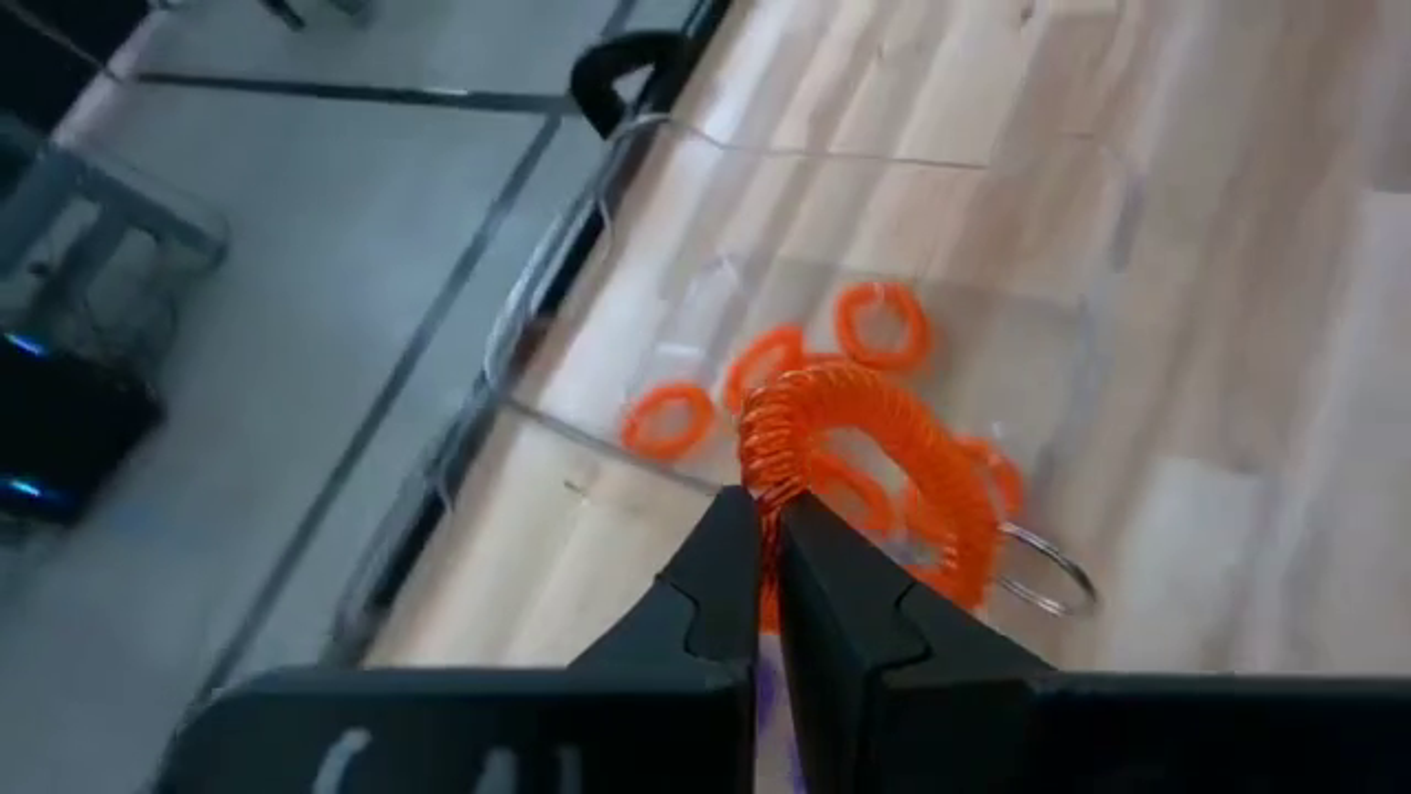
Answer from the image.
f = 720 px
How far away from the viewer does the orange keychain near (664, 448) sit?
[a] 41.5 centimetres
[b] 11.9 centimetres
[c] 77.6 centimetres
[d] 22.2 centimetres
a
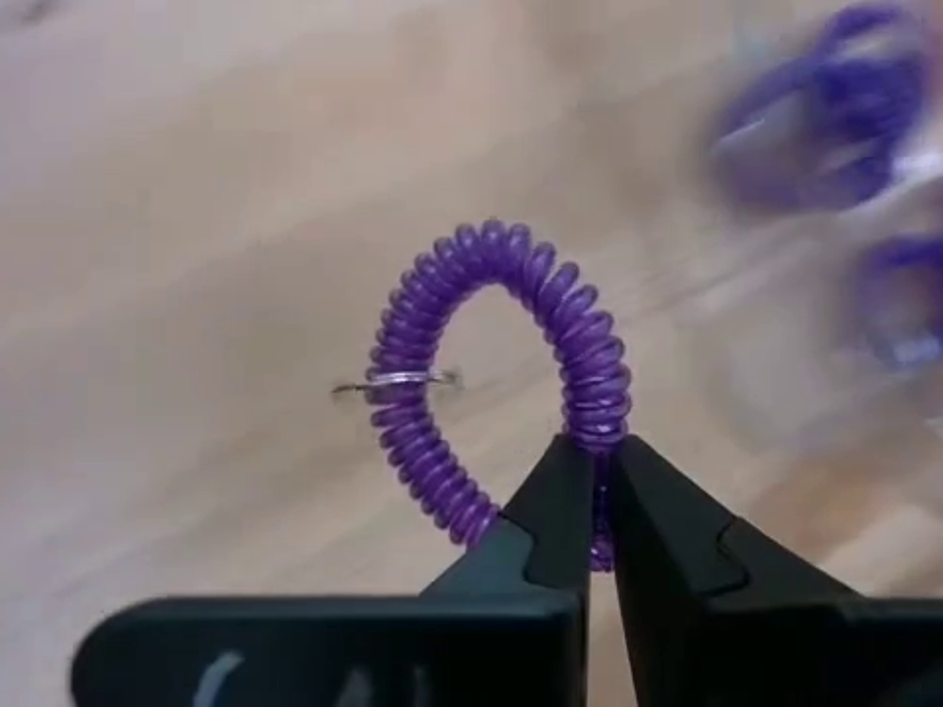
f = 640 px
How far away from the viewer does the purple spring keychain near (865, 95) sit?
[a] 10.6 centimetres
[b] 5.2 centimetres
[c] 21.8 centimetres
c
